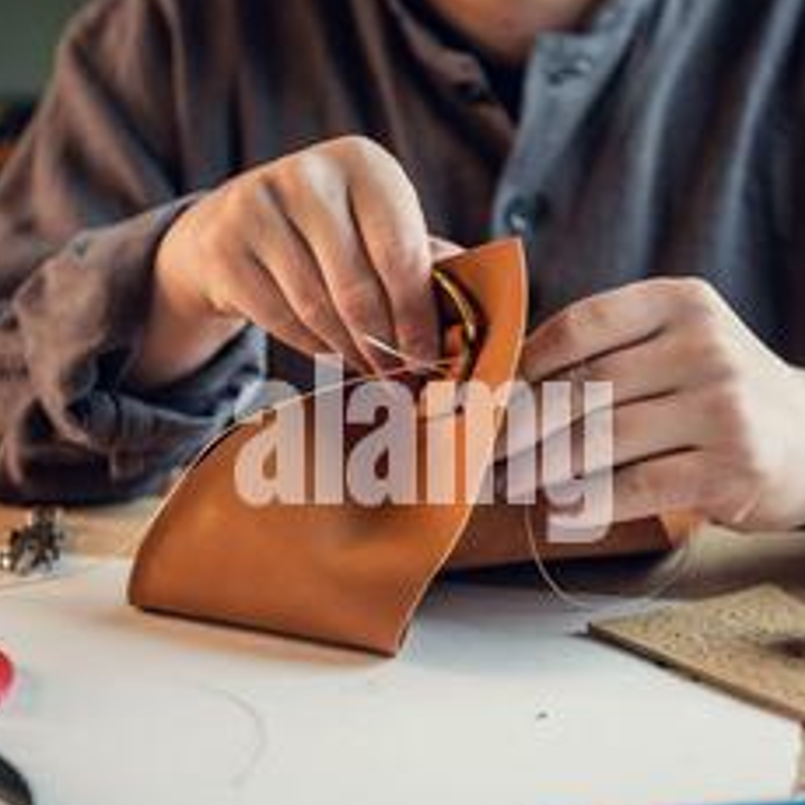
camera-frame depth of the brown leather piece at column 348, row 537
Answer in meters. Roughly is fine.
Around 1.3 meters

